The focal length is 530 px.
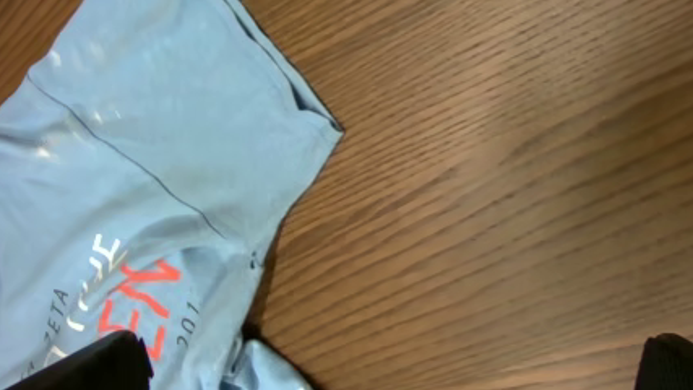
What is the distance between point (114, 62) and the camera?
36.9 cm

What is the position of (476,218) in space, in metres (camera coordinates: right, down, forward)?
(0.072, 0.013, 0.287)

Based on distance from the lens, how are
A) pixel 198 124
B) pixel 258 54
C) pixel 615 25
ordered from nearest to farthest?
pixel 615 25
pixel 258 54
pixel 198 124

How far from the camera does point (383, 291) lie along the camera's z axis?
1.061ft

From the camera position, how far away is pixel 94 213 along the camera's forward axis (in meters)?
0.413

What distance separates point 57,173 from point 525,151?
1.139 feet

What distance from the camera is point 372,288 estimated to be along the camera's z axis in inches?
12.84

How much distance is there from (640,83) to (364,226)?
6.63 inches

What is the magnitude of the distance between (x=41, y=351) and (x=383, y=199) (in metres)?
0.358

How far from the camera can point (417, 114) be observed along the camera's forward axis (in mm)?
287

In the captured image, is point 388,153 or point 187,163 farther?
point 187,163

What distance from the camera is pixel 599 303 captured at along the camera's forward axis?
0.883ft

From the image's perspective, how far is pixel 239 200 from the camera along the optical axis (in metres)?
0.352

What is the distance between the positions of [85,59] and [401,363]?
0.298m

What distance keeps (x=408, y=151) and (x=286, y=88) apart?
84mm

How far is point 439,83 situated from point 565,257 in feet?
0.375

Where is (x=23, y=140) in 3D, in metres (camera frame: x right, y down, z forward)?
(-0.248, -0.043, 0.427)

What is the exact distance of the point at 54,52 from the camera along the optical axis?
39.0 cm

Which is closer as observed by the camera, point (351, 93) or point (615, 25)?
point (615, 25)

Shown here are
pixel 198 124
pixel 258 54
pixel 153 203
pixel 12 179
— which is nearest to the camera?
pixel 258 54

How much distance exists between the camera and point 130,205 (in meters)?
0.394

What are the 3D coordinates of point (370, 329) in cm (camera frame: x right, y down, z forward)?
(1.6, 8.3, 33.4)

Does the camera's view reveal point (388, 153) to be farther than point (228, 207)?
No
